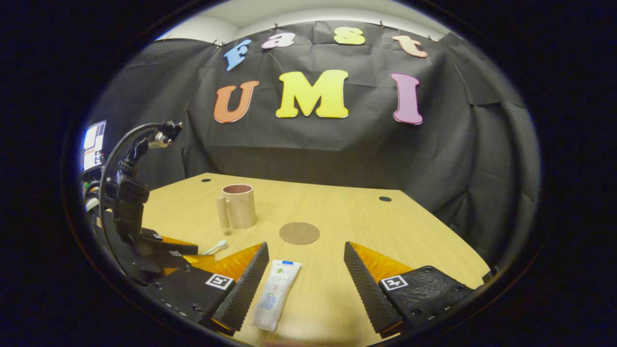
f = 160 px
Find the depth of the spot at pixel (304,271).
Options: 8.7 inches | 12.6 inches | 26.5 inches | 18.3 inches
=> 8.7 inches
Find the depth of the spot at pixel (365,211).
Options: 11.4 inches | 7.2 inches | 4.6 inches | 17.9 inches
=> 17.9 inches
Find the depth of the spot at pixel (423,167).
Options: 5.4 inches | 22.8 inches | 11.1 inches | 2.6 inches
=> 22.8 inches
Find the depth of the spot at pixel (229,278).
Options: 7.0 inches | 4.2 inches | 1.5 inches | 2.6 inches
=> 2.6 inches
Find the depth of the spot at pixel (422,258).
Options: 4.2 inches | 6.0 inches | 8.4 inches | 11.8 inches
=> 8.4 inches
